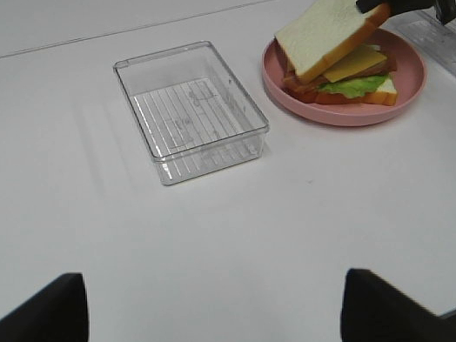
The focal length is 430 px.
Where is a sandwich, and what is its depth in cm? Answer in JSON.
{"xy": [333, 68], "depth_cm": 54.4}
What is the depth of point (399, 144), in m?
0.51
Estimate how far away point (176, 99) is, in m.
0.57
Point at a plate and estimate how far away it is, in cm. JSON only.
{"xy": [409, 78], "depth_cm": 56.1}
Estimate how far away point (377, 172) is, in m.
0.48
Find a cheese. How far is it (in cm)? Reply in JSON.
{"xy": [365, 57], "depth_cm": 55.4}
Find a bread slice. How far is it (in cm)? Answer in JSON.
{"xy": [331, 28], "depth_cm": 51.8}
